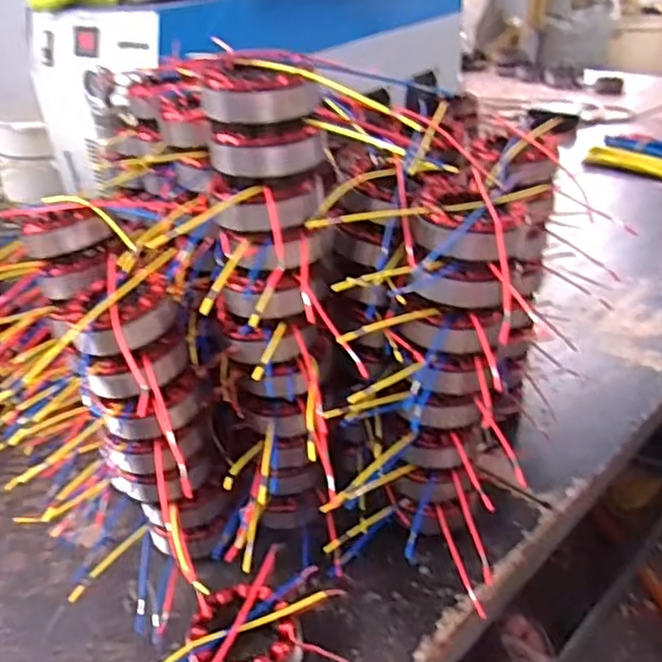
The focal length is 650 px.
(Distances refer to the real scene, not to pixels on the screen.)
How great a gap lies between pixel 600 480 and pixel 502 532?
0.137 meters

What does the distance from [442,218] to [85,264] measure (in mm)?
311

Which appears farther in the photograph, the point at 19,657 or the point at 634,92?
the point at 634,92

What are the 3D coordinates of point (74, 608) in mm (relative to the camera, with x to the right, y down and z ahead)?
(-227, 246, 567)

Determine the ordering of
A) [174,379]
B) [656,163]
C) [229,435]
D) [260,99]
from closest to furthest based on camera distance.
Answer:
[260,99] < [174,379] < [229,435] < [656,163]

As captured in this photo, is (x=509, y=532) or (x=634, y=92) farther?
(x=634, y=92)

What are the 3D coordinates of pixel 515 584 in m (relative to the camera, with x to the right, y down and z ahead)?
(0.165, 0.228, 0.598)

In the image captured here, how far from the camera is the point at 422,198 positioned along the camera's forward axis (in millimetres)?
523

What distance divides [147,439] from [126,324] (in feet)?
0.342

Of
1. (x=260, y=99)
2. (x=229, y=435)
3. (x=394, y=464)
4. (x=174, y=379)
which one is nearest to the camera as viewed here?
(x=260, y=99)

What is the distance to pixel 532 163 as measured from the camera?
62.1cm

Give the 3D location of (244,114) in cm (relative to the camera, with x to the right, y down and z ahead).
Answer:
(-6.3, -15.7, 47.3)

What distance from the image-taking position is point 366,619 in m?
0.554

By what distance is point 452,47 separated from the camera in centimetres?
130.0

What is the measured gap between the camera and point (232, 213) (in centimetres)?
50.6

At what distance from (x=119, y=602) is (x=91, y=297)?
10.67 inches

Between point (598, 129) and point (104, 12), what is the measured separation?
1.168m

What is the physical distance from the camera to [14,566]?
610mm

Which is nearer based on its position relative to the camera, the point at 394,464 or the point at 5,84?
the point at 394,464

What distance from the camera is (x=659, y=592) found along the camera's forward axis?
3.715 feet

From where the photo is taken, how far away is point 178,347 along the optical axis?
0.528 metres

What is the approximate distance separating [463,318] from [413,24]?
35.18 inches

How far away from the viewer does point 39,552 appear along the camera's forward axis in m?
0.622
